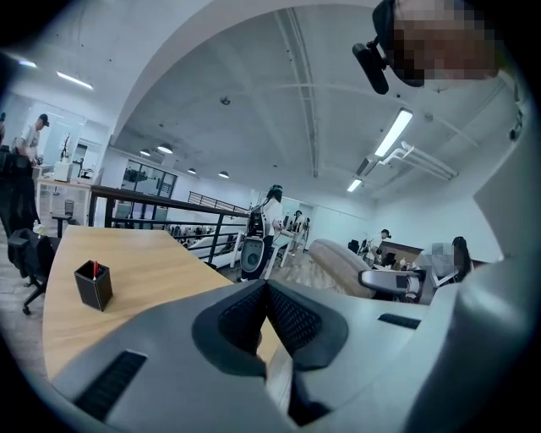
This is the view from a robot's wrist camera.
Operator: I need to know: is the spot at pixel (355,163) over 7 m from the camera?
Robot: no
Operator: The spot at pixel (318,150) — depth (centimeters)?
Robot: I'd say 350.3 cm.
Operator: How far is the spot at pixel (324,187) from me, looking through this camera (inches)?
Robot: About 205.8 in from the camera.
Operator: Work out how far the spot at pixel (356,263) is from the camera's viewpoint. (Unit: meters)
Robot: Approximately 0.187 m.
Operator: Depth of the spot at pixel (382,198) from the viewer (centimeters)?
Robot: About 407.4 cm.
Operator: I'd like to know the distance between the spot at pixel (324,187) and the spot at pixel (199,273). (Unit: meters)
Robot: It comes to 5.624 m.
